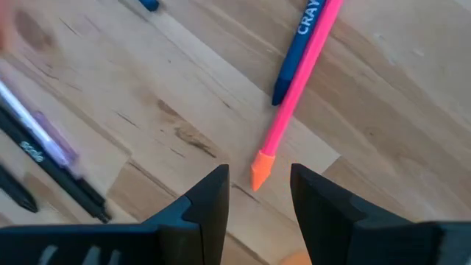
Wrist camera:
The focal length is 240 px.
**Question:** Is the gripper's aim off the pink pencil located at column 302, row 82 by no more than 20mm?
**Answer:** no

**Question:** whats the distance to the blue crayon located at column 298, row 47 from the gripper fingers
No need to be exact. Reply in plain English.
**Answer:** From the fingertips, the distance to the blue crayon located at column 298, row 47 comes to 68mm.

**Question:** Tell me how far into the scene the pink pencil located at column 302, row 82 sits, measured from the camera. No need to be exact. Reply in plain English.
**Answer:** The pink pencil located at column 302, row 82 has a depth from the camera of 130mm.

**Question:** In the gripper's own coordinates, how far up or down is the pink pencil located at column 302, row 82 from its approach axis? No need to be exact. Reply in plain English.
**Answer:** The up/down offset of the pink pencil located at column 302, row 82 from the tool axis, in the end effector's frame, is 36mm up.

